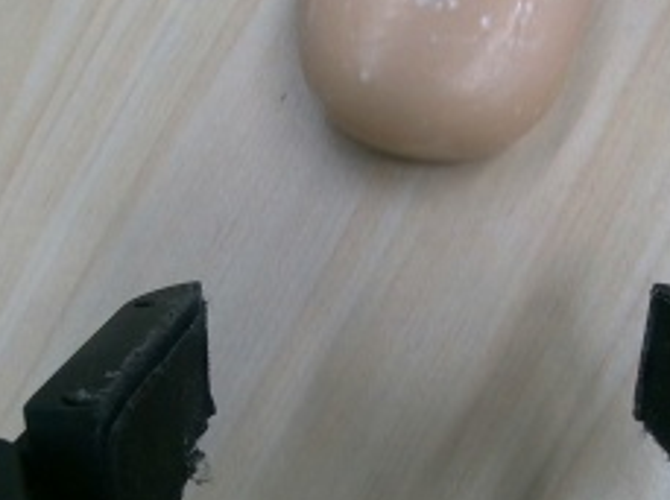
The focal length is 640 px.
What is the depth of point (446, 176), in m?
0.14
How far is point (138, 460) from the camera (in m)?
0.07
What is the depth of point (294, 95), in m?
0.14
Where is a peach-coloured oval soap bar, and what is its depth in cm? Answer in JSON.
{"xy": [443, 13], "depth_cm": 11.4}
